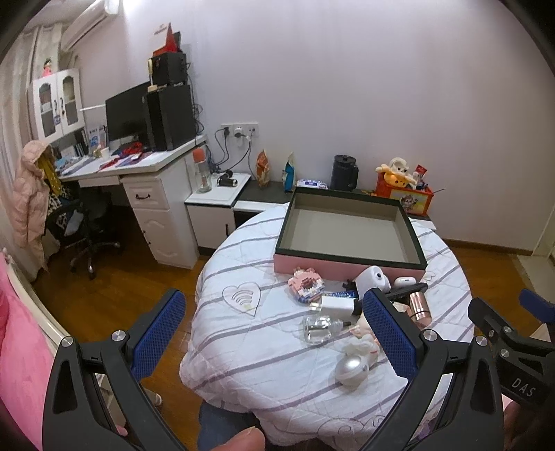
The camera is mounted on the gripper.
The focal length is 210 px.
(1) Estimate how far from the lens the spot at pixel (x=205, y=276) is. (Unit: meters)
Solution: 0.394 m
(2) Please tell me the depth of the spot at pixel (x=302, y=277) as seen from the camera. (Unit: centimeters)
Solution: 34.7 cm
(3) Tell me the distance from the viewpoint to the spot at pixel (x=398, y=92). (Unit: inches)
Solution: 35.6 in
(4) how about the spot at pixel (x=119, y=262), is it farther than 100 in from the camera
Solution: No
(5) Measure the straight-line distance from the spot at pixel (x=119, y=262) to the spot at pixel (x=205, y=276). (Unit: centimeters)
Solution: 145.8 cm
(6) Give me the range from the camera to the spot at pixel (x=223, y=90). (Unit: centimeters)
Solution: 110.9 cm
